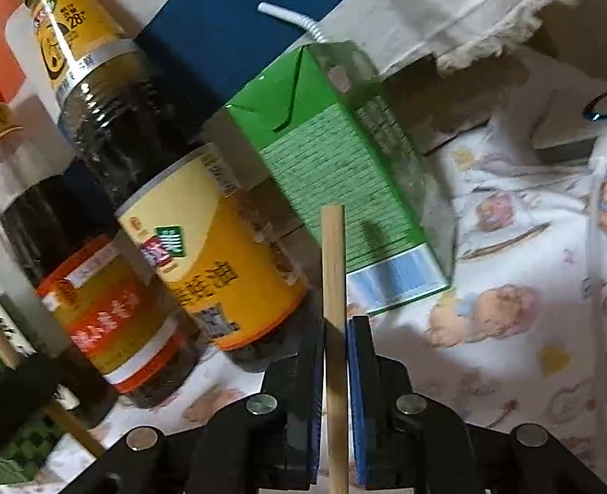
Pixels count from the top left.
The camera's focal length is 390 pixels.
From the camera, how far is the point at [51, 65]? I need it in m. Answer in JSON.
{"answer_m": 0.143}
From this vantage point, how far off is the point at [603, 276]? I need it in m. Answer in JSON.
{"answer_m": 0.123}
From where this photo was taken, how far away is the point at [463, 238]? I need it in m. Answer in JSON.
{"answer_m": 0.166}
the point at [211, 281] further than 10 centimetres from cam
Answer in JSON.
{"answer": true}
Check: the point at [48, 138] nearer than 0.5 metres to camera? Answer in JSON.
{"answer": true}
